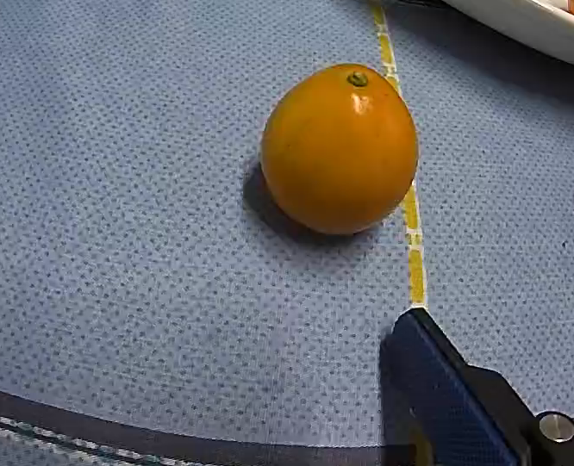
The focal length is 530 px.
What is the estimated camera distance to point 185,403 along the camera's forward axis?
0.11 metres

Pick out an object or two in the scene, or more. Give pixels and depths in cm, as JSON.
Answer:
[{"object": "small orange", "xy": [339, 149], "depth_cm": 10.9}]

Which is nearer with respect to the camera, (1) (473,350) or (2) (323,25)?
(1) (473,350)

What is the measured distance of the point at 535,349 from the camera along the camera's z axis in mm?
130

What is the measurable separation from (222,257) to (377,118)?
49mm

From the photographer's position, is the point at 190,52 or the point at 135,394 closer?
the point at 135,394

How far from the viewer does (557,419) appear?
0.08 metres

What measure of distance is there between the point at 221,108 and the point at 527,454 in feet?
0.39

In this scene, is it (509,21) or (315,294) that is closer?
(315,294)

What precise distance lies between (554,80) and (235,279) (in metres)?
0.15

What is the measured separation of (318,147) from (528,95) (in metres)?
0.11

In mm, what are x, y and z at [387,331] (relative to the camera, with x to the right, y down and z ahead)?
(25, 24, 126)

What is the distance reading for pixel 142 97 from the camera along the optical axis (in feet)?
0.48

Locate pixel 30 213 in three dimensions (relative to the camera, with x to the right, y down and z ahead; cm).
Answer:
(-6.5, -0.4, 12.3)

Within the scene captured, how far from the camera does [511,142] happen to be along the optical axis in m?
0.16

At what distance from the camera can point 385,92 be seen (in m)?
0.11

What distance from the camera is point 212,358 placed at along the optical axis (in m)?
0.12

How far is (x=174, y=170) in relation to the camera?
13.8 cm
